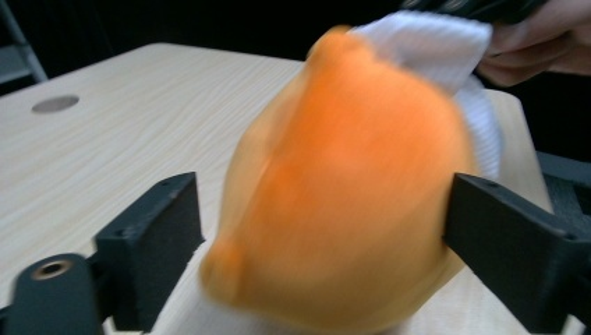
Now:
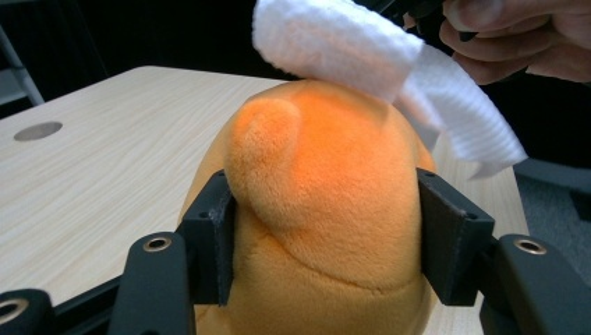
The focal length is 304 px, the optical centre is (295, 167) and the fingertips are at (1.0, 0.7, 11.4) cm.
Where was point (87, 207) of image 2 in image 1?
[110, 178]
